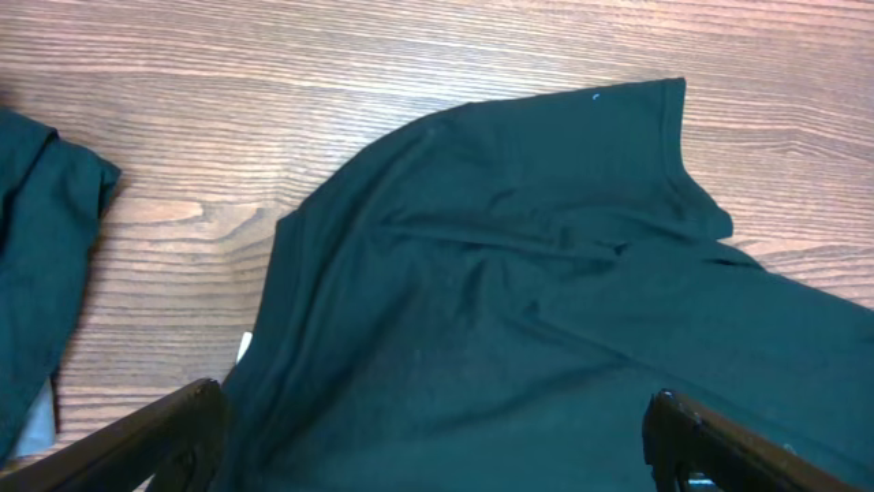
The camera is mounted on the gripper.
How far would my fingertips travel in a straight line to get to the dark fabric at (59, 179)? No need to be exact. Answer: About 254 millimeters.
